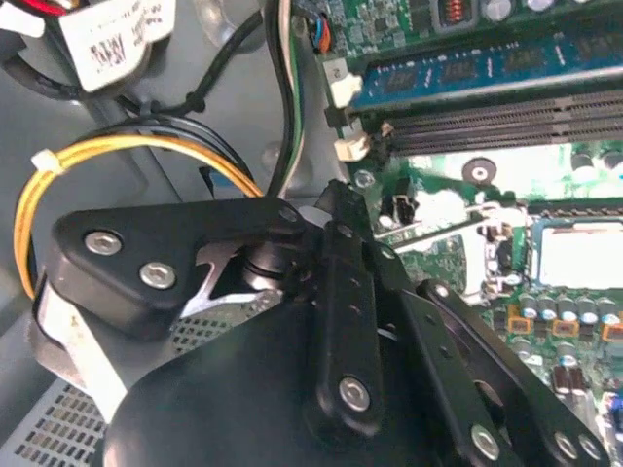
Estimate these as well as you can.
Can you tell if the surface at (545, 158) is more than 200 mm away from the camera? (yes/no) no
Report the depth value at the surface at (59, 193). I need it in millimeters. 155 mm or so.
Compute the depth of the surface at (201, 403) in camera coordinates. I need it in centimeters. Approximately 6.1 cm.
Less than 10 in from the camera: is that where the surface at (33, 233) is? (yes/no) yes
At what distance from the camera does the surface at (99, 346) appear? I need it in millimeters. Somewhere near 69 mm.
